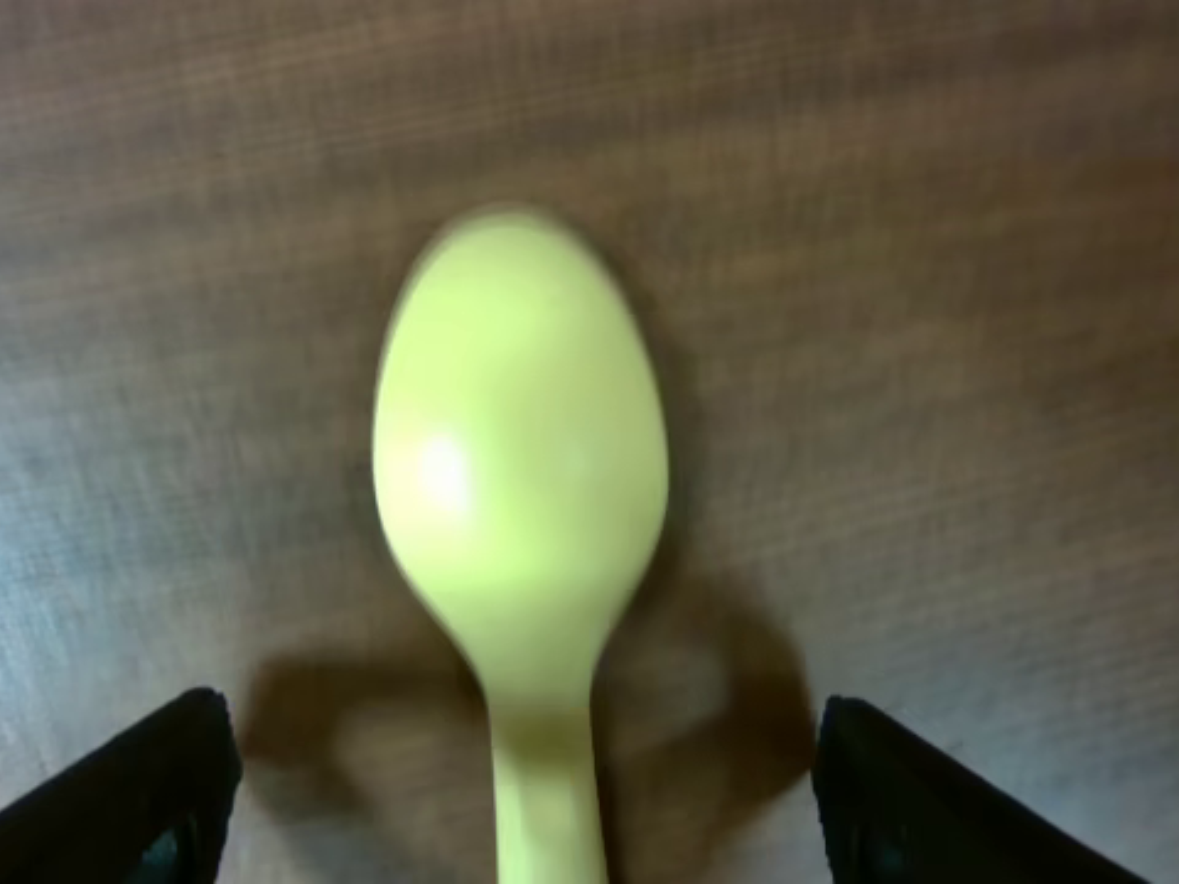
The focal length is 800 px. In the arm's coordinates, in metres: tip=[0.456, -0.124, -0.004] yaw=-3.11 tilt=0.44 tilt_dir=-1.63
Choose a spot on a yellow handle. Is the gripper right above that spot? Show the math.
Yellow handle: at (544, 764)
Going straight down, the gripper lands at: (521, 728)
Offset right in the picture ≈ 0.003 m
Offset up in the picture ≈ -0.004 m
Picture right, in the arm's axes = (cos(yaw), sin(yaw)) = (cos(-3.11), sin(-3.11)) = (-1.000, -0.032)
Picture up, in the arm's axes = (-sin(yaw), cos(yaw)) = (0.032, -1.000)
Move = offset right * picture right + offset up * picture up = 0.003 * (-1.000, -0.032) + (-0.004) * (0.032, -1.000) = (-0.003, 0.004) m
Target = tip + move = (0.456, -0.124) + (-0.003, 0.004) = (0.453, -0.120) m
Length of the move = sqrt((-0.003)^2 + 0.004^2) = 0.005 m
Lined up (within 0.02 m)? 0.005 < 0.02, so yes
